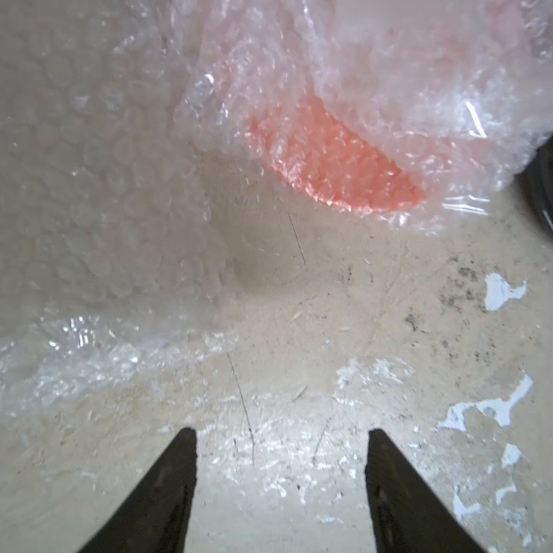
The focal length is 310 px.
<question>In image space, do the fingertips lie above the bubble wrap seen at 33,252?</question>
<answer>no</answer>
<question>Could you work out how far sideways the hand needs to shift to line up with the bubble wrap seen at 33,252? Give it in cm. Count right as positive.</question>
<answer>-10.8</answer>
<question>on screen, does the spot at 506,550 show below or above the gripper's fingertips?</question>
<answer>below</answer>
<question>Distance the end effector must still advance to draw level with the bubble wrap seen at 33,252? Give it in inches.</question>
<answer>2.4</answer>
